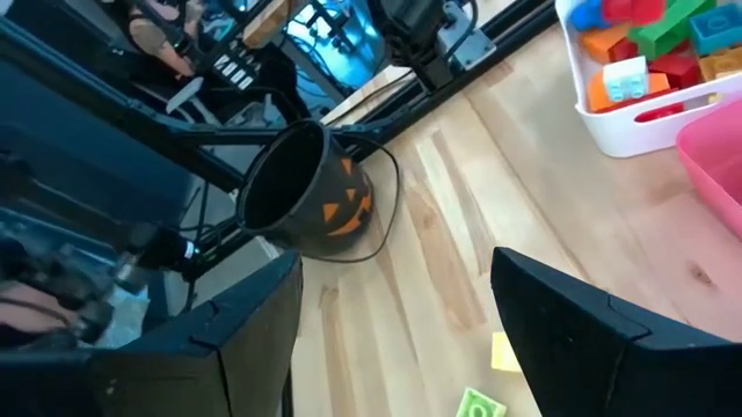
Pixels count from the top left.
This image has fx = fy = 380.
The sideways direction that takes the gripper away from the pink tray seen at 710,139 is left.
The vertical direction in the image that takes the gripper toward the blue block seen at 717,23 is up.
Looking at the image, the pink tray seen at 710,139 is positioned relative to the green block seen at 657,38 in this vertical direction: down.
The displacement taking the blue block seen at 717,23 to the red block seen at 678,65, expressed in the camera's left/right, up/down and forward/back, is 2.1 cm to the left, 3.1 cm down and 1.4 cm forward.
